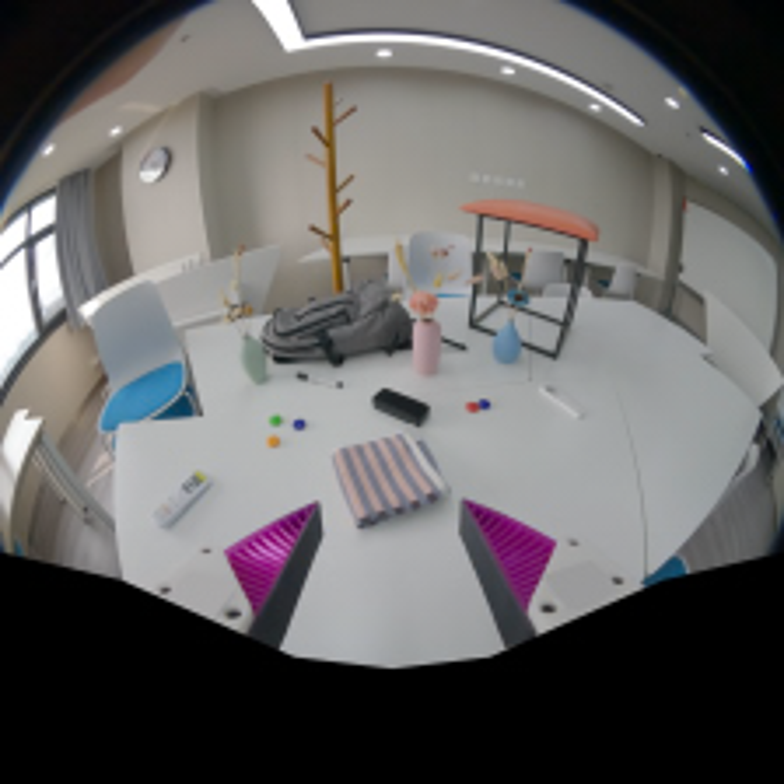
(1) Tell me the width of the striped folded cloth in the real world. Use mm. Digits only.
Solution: 164
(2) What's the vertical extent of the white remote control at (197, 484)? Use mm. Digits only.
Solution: 27
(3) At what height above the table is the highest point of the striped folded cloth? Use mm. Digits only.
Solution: 40
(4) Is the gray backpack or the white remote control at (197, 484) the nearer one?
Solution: white remote control
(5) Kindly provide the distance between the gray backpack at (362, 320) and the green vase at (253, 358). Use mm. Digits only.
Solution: 328
